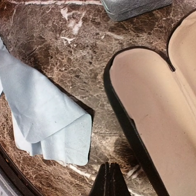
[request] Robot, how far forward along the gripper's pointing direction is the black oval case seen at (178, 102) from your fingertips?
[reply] 2.2 cm.
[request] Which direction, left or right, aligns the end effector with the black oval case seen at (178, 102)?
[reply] Right.
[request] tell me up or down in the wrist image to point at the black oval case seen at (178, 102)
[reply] Up.
